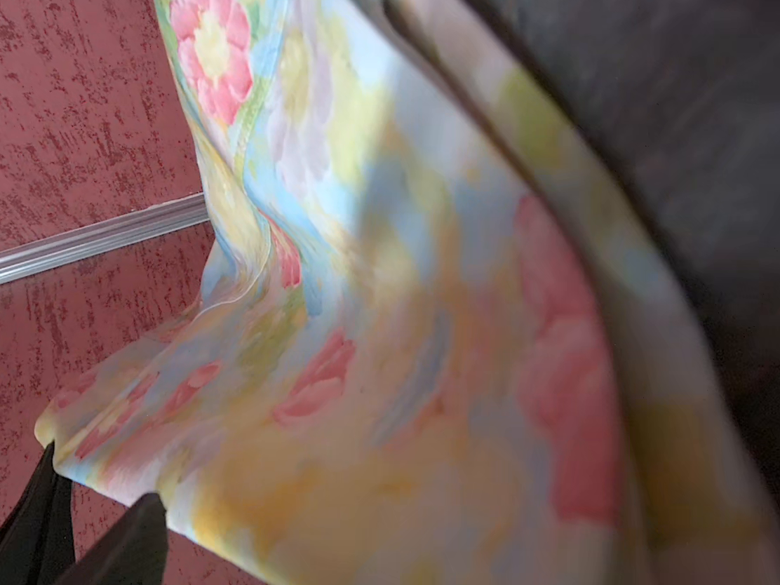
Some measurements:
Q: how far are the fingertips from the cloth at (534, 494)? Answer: 4.2 cm
